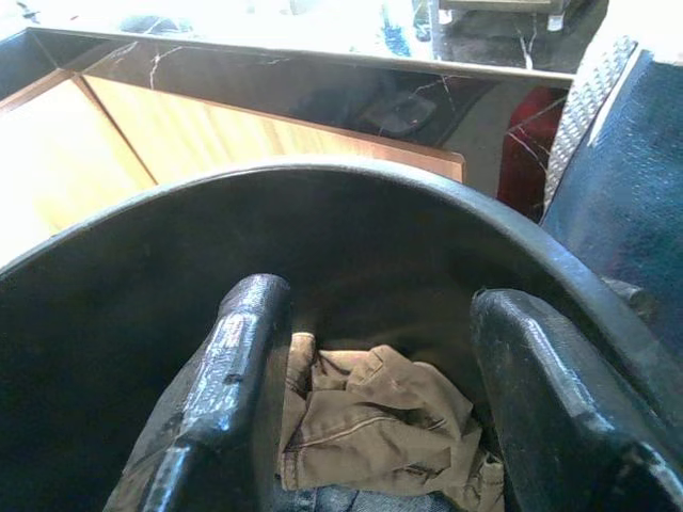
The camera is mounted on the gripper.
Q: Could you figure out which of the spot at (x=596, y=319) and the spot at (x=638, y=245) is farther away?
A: the spot at (x=638, y=245)
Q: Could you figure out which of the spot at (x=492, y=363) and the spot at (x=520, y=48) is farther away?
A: the spot at (x=520, y=48)
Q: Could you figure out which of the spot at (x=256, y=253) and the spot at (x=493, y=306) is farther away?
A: the spot at (x=256, y=253)
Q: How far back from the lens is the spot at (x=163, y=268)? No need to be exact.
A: about 9 inches
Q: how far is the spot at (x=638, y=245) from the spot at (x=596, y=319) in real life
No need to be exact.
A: about 9 inches
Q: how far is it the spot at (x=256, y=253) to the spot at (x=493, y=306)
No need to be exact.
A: about 6 inches
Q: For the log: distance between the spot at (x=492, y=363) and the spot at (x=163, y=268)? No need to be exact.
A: about 7 inches
